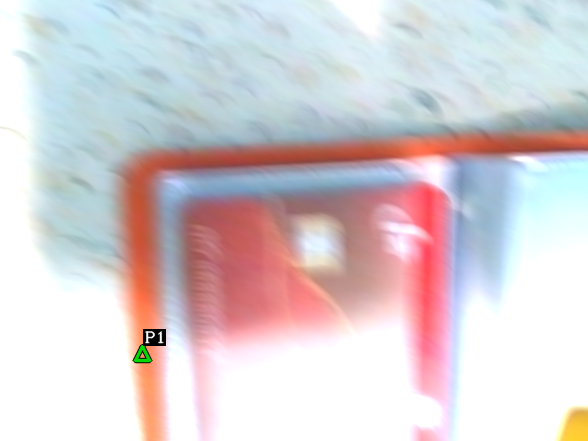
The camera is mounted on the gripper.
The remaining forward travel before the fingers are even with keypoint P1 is 3.5 cm.
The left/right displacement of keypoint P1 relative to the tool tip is 2.3 cm left.
